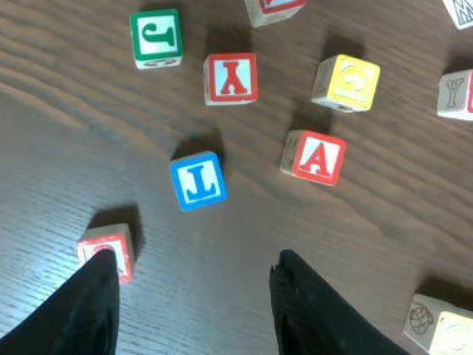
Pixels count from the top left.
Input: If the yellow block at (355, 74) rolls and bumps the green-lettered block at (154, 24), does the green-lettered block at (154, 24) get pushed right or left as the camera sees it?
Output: left
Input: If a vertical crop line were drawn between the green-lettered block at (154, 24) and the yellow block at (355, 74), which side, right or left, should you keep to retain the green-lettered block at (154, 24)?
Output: left
